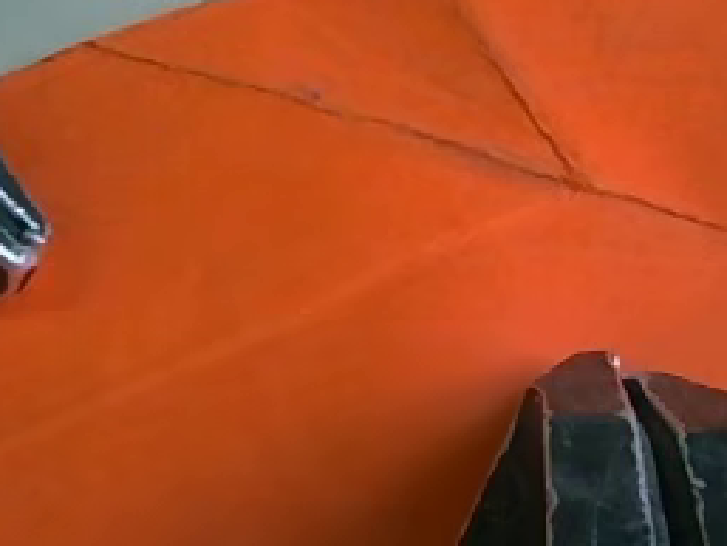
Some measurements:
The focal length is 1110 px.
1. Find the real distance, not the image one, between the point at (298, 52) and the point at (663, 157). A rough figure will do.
0.04 metres
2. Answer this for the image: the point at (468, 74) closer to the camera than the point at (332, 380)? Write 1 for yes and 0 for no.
0
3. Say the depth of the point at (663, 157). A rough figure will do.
0.12 metres
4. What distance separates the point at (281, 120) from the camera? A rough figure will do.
0.12 metres
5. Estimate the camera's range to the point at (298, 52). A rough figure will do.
0.13 metres
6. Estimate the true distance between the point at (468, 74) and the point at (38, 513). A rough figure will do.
0.06 metres
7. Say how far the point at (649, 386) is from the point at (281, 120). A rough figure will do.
0.05 metres
